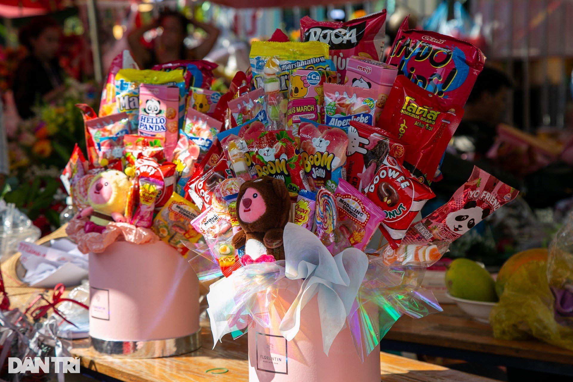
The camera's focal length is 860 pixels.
I'd like the real length of the iridescent cellophane wrap @ (332, 287), please. I need it in cm. Digits only.
30.2
Estimate the pink cylindrical gift box @ (143, 302)'s real width, not how big it looks in the image. I need it in cm. Digits only.
19.6
Checking: how far is the iridescent cellophane wrap @ (332, 287) from the red candy packet @ (462, 209) in cm? Digits only.
20.9
